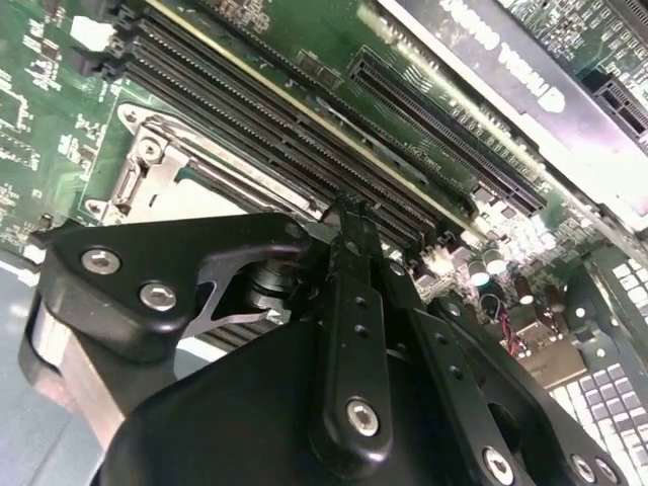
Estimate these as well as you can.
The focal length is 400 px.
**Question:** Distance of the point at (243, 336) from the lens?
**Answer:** 231mm

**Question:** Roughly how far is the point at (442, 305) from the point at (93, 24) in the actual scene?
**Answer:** 131mm

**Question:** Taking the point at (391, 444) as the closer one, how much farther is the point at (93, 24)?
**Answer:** 57mm

